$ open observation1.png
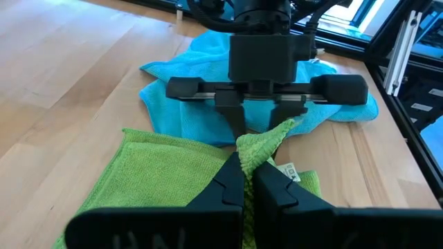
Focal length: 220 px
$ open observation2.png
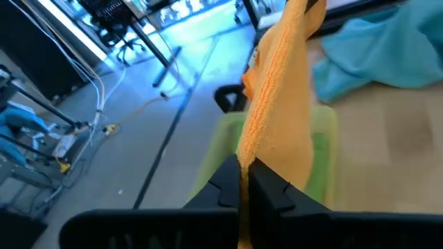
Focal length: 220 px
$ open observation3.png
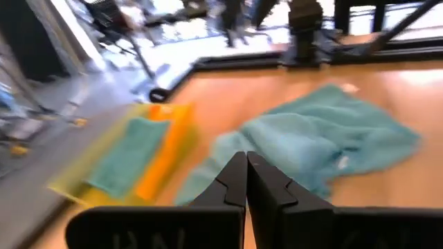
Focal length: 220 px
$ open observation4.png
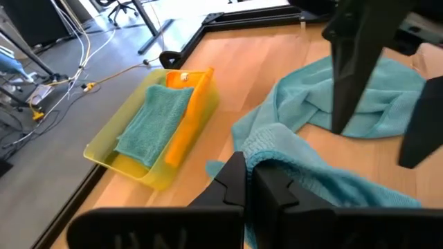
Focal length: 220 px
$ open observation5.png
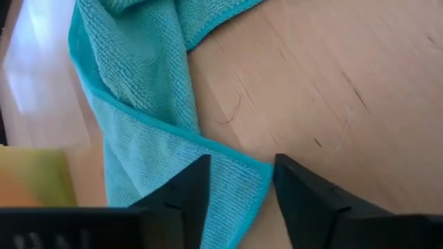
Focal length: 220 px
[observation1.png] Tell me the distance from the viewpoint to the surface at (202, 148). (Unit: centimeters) 24.1
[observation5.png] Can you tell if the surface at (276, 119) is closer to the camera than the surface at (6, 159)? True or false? true
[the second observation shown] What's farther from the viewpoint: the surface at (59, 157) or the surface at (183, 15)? surface at (183, 15)
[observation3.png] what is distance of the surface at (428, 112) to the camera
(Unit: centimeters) 37.6
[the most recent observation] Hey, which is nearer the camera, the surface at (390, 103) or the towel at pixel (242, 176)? surface at (390, 103)
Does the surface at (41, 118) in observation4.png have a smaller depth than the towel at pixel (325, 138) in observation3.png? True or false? false
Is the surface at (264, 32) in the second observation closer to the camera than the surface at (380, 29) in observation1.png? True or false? false
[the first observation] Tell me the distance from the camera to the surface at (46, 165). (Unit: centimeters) 20.9
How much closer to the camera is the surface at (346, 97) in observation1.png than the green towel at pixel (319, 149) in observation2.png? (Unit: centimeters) 13.0
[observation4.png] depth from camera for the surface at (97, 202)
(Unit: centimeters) 43.2
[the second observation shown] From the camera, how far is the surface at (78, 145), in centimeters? 297.0
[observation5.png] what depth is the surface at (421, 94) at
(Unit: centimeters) 7.0
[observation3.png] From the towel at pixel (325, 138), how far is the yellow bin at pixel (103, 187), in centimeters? 39.5
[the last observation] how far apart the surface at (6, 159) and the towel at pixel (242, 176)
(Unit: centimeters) 22.6
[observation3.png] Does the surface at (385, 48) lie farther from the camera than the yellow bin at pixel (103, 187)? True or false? true
